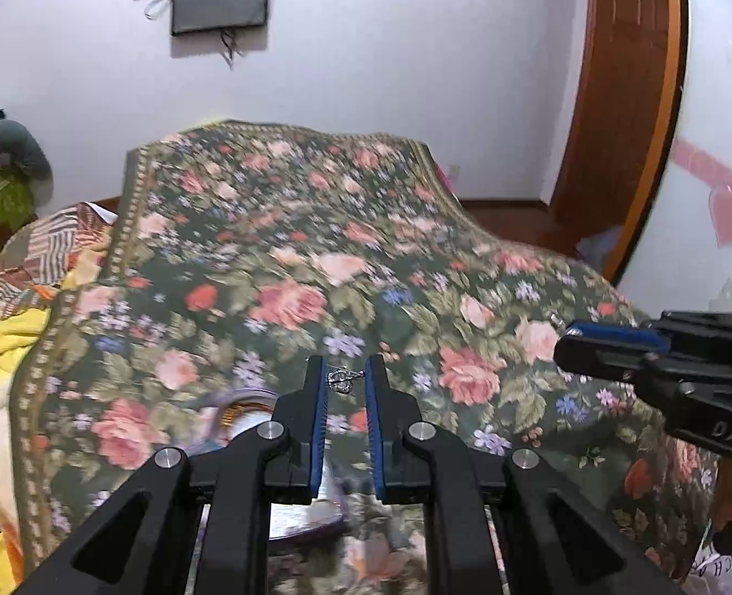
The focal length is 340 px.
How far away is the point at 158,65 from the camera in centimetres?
93.4

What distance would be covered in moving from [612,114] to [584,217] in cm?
68.2

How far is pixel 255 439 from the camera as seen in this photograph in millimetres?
75

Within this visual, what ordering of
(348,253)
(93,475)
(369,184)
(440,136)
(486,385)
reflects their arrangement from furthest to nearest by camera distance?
1. (440,136)
2. (369,184)
3. (348,253)
4. (486,385)
5. (93,475)

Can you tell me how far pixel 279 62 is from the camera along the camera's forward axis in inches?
44.44

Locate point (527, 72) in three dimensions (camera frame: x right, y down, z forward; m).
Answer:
(0.960, -1.281, 1.462)

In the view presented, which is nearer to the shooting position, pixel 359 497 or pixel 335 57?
pixel 359 497

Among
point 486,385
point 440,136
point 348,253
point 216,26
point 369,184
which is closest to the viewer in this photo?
point 486,385

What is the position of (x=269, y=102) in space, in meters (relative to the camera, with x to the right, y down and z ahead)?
(-0.411, -0.841, 1.236)

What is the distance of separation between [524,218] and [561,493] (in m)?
2.30

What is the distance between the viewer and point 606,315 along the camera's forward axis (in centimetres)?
26.8

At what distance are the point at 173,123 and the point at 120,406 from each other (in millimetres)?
1411

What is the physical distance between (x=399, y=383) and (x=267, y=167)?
1.937 ft

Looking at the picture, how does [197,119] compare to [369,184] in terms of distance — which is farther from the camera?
[197,119]

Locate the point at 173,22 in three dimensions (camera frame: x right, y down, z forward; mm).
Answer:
(-724, -1047, 797)

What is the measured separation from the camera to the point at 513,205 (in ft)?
6.90

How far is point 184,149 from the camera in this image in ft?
1.87

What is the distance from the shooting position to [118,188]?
1189 mm

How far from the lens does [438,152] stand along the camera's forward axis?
1.67 m

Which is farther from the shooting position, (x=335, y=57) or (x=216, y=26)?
(x=335, y=57)

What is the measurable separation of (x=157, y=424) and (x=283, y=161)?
0.63 meters

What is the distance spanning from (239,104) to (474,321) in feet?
4.55

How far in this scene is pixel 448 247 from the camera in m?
0.51
